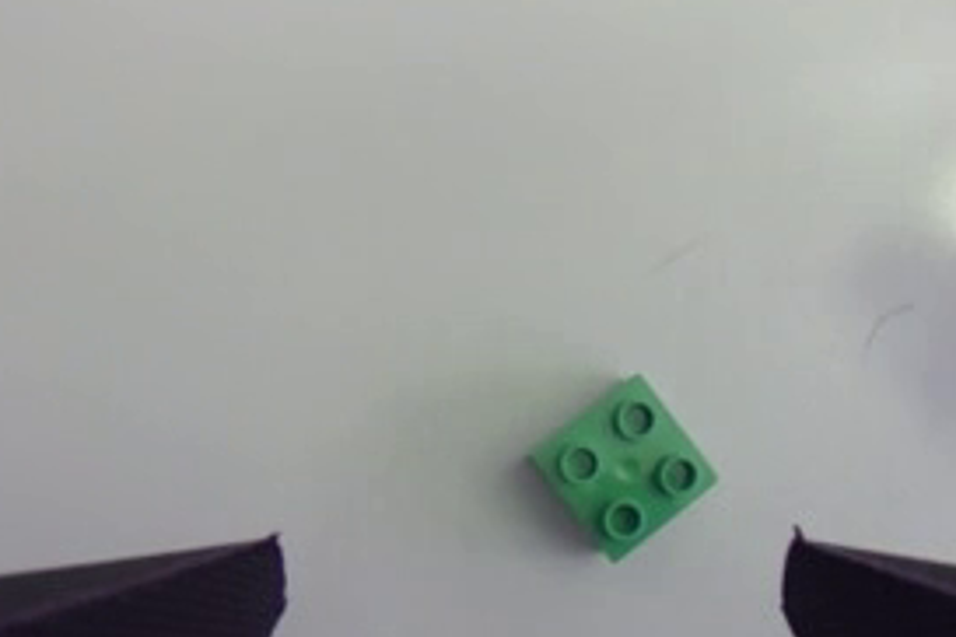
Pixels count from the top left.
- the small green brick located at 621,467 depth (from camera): 17.6 cm.
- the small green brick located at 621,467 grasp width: 3.1 cm.
